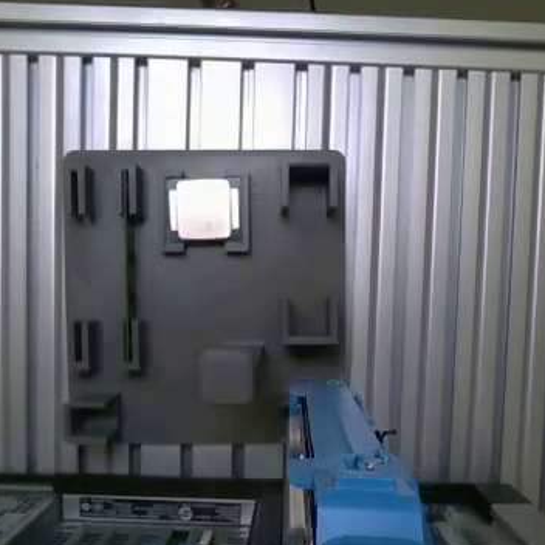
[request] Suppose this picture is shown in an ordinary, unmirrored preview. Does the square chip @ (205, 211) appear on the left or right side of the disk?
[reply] left
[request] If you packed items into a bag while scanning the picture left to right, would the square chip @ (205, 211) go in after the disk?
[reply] no
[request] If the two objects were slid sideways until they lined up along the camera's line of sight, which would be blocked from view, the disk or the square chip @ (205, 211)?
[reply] the square chip
